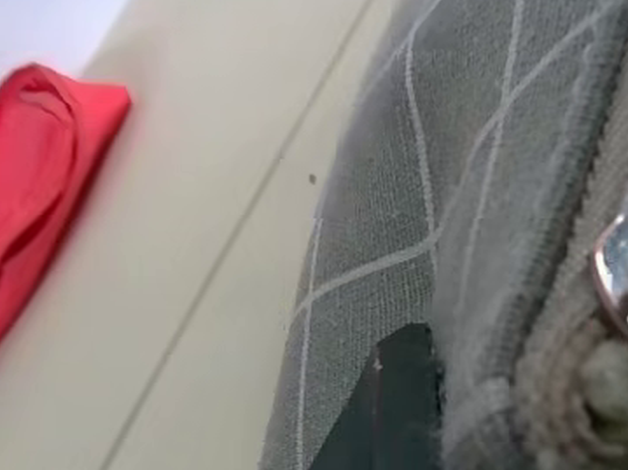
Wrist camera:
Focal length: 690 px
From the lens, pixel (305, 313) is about 12.3 cm away.
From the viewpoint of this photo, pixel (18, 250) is 40.6 cm away.
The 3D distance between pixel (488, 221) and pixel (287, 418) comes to 6.1 cm.
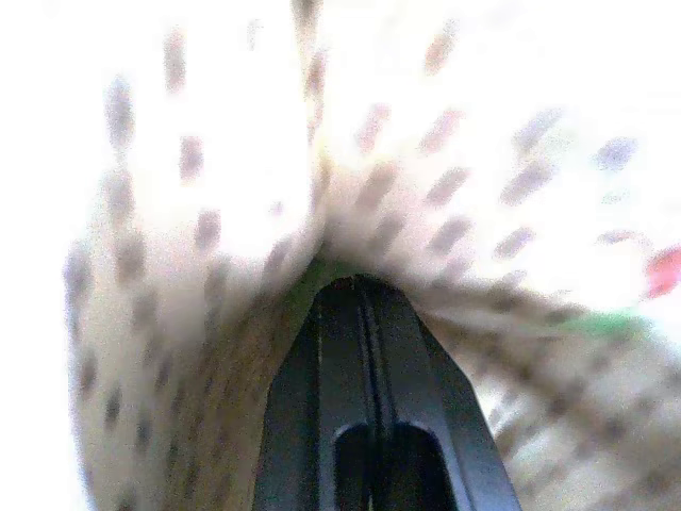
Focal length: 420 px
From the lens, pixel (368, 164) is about 6.6 cm away.
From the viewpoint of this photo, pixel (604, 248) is 6.2 cm away.
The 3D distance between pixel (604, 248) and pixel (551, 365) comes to 2.5 cm.
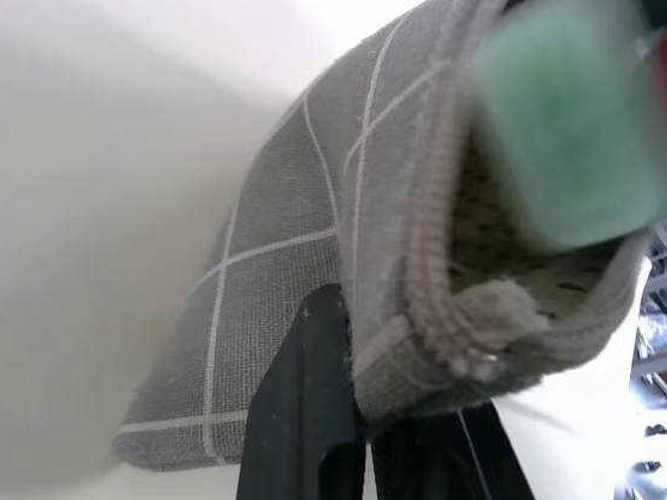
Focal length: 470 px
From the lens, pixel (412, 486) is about 6.2 cm away.
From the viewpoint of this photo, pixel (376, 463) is 6.8 cm away.
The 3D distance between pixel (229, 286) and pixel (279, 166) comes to 4.1 cm.
